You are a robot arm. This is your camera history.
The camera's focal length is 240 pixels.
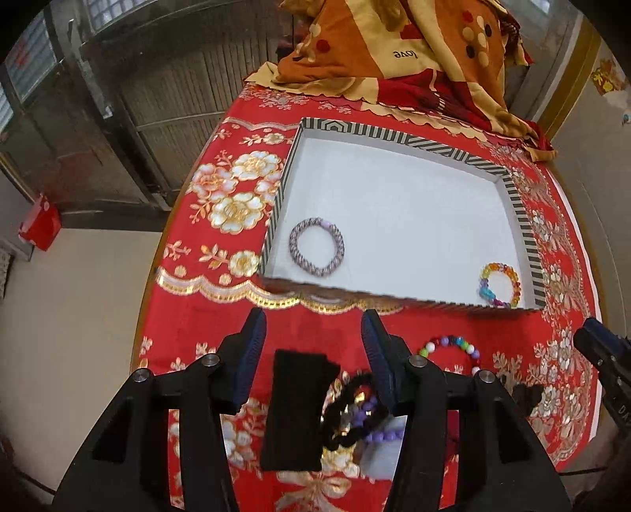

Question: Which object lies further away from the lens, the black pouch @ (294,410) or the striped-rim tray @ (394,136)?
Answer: striped-rim tray

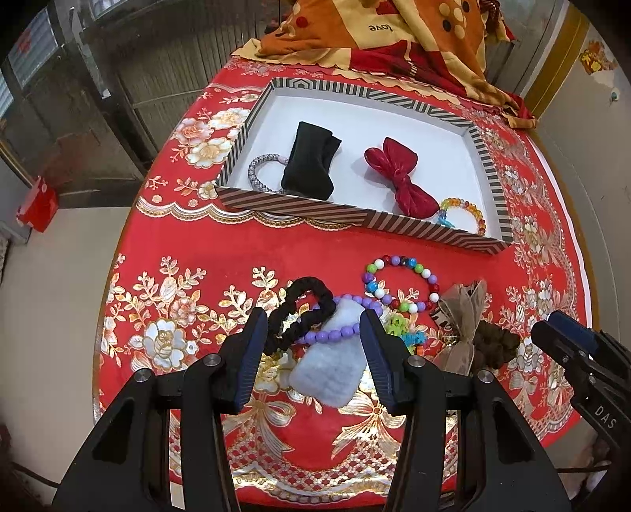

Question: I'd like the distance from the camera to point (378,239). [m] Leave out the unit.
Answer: 0.240

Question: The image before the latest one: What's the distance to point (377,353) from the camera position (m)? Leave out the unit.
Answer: 0.092

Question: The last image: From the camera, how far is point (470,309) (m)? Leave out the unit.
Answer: 0.187

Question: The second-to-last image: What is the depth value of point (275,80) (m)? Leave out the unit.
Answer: 0.386

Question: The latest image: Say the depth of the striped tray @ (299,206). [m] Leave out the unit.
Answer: 0.222

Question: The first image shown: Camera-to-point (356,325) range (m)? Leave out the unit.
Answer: 0.215

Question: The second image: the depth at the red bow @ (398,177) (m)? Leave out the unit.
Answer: 0.242

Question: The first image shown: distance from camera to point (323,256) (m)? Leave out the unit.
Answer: 0.240

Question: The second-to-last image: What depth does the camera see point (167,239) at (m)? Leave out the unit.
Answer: 0.231

